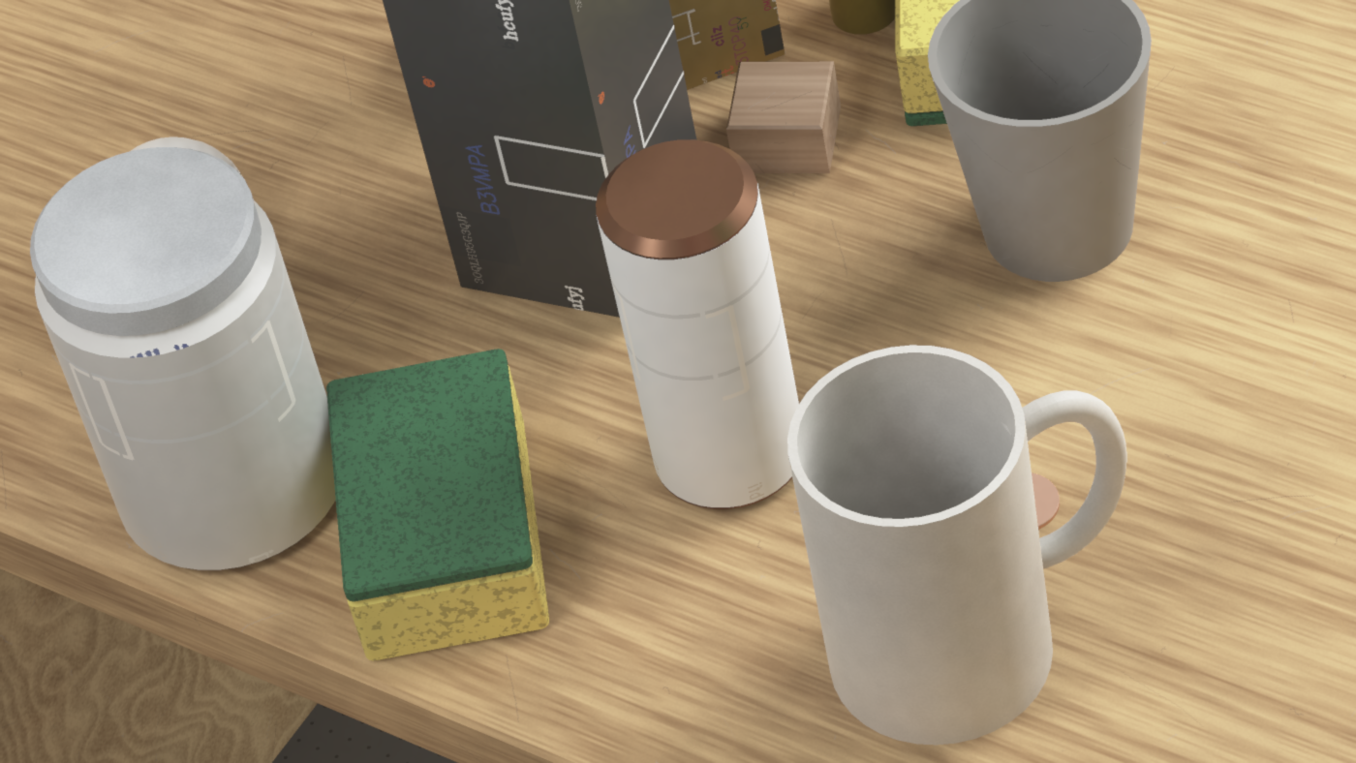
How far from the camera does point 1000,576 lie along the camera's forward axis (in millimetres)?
1233

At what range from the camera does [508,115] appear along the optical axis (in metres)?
1.37

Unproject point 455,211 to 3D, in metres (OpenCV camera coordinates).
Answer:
(-0.079, -0.061, 1.418)

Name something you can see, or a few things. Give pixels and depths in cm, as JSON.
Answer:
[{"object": "mug", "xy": [954, 576], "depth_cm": 122.1}, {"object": "jar", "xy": [186, 356], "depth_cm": 129.1}]

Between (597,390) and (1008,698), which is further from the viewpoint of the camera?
(597,390)

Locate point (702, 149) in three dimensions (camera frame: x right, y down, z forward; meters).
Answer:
(0.008, -0.075, 1.289)

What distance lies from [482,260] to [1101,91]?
0.23m

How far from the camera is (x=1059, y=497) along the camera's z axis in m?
1.34

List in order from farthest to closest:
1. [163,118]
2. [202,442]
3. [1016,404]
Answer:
[163,118] → [202,442] → [1016,404]

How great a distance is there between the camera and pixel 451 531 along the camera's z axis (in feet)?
4.34

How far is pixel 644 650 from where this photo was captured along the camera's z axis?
4.352 ft

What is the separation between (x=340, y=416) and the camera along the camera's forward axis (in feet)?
4.47

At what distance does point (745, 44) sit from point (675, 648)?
0.28 meters

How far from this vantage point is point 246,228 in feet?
4.24

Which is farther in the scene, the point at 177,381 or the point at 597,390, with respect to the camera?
the point at 597,390

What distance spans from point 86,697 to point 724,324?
0.95 meters

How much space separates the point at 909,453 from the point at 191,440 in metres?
0.24

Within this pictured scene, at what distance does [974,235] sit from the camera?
143.1 centimetres
